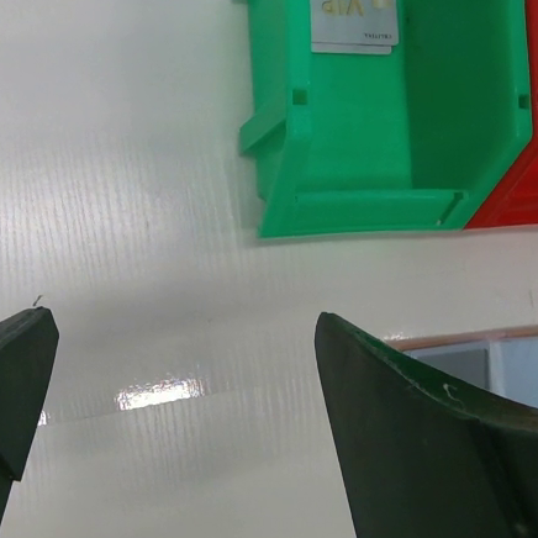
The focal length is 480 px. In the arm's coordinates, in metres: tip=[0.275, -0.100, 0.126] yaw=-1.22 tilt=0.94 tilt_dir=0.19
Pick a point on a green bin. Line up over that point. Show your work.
Green bin: pixel (400, 140)
Spot straight below the gripper: (148, 301)
Error right in the image ≈ 0.154 m
Error up in the image ≈ 0.099 m
Image right, in the arm's axes = (cos(yaw), sin(yaw)) = (cos(-1.22), sin(-1.22)) = (0.344, -0.939)
Image up, in the arm's axes = (-sin(yaw), cos(yaw)) = (0.939, 0.344)
Move = error right * image right + error up * image up = 0.154 * (0.344, -0.939) + 0.099 * (0.939, 0.344) = (0.146, -0.111) m
New position = tip + move = (0.275, -0.100) + (0.146, -0.111) = (0.421, -0.211) m
Distance to move = sqrt(0.146^2 + (-0.111)^2) = 0.183 m
Lined up before the move (within 0.02 m)? 0.183 >= 0.02, so no
